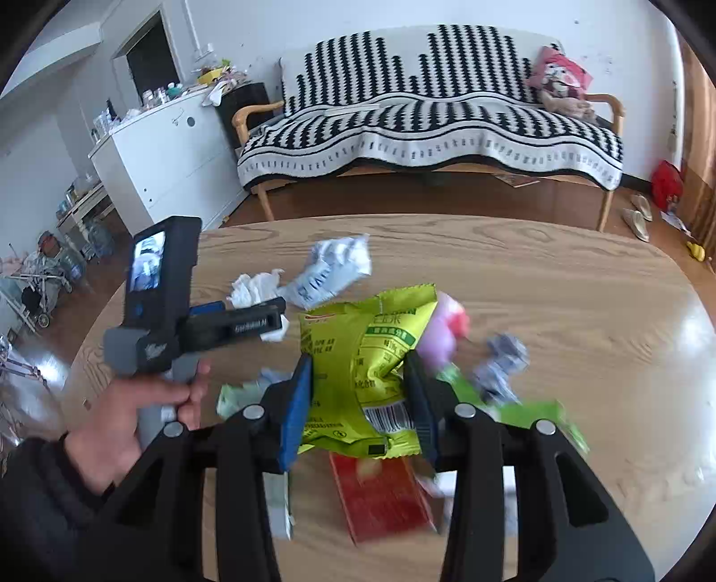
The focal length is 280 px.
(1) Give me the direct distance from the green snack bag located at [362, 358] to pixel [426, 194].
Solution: 1385 mm
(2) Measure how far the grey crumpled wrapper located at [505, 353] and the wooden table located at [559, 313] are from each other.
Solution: 100 mm
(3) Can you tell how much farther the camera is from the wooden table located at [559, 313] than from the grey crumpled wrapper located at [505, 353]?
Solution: 33 mm
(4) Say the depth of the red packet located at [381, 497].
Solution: 145 mm
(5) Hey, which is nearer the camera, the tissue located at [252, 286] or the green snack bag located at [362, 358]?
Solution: the green snack bag
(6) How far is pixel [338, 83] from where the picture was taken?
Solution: 1148 mm
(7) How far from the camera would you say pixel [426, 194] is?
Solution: 1335 mm
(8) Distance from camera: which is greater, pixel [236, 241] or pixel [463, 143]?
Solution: pixel [463, 143]
